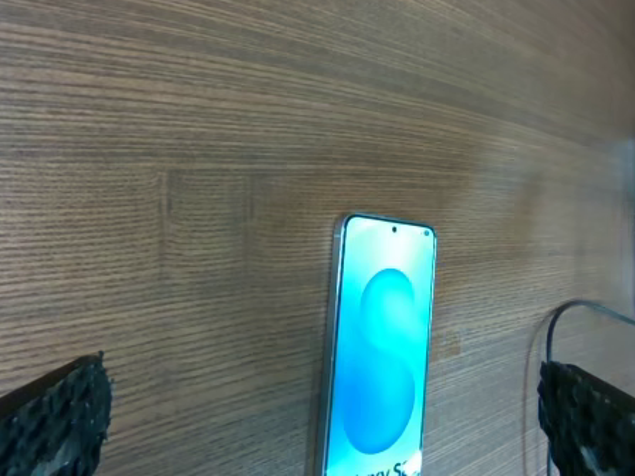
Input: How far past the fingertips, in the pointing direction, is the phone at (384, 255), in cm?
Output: 13.6 cm
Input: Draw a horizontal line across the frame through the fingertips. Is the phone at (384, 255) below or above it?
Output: above
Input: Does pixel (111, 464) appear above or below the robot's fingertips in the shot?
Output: below
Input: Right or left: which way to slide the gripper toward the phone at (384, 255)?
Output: right
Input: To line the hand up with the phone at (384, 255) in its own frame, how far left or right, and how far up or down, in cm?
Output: 2.7 cm right and 4.8 cm down
